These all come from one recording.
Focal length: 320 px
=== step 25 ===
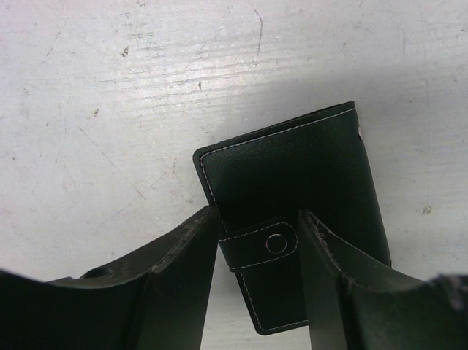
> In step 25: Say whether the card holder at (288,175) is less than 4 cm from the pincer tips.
yep
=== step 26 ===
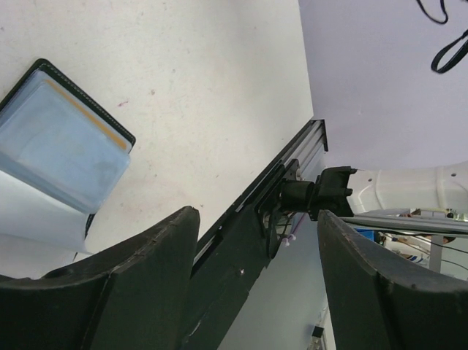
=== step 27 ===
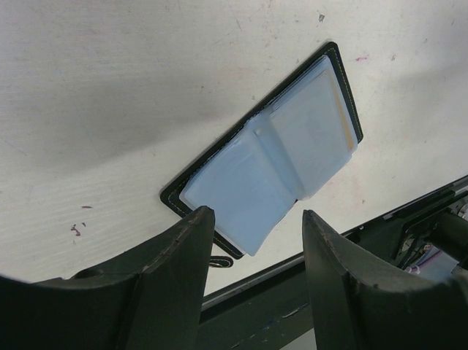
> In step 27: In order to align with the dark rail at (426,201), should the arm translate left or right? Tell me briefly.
Going by the photo, right.
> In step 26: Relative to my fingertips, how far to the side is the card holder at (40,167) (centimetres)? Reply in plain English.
16.2 cm left to line up with the card holder at (40,167).
